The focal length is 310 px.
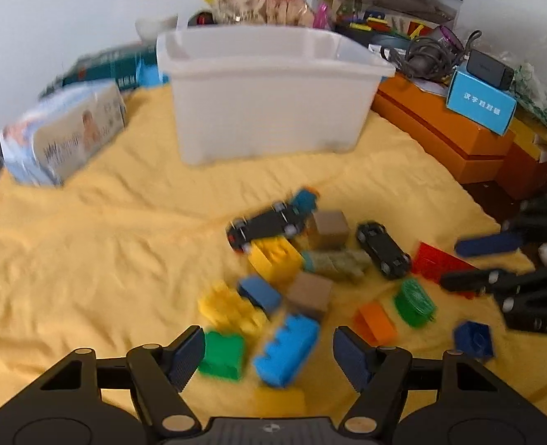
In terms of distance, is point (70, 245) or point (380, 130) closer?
point (70, 245)

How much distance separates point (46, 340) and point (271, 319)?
0.604 feet

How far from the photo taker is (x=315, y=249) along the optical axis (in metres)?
0.273

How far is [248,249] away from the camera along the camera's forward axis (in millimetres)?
256

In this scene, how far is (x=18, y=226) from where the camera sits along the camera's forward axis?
10.22 inches

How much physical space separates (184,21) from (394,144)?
596mm

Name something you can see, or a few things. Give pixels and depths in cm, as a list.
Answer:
- light blue brick (288, 353): 18.3 cm
- yellow cloth (104, 266): 24.0 cm
- white bin (269, 93): 31.6 cm
- tissue pack (63, 134): 29.7 cm
- blue carton (480, 103): 34.1 cm
- green brick (224, 355): 17.4 cm

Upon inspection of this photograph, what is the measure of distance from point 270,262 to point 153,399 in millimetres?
183

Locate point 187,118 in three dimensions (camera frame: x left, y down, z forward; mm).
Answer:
(91, -114, 314)

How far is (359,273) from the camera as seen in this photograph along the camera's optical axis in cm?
24.9

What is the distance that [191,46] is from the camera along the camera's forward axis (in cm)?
38.0

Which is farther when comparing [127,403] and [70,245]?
[70,245]

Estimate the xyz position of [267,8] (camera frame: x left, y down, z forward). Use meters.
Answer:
(0.011, -0.456, 0.541)

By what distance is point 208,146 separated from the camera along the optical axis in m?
0.349

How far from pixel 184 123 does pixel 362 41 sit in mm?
510

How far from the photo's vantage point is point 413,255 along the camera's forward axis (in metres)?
0.282

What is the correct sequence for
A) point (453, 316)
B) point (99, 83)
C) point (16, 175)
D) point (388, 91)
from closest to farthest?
point (453, 316) < point (16, 175) < point (99, 83) < point (388, 91)

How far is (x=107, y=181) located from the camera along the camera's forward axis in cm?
32.1
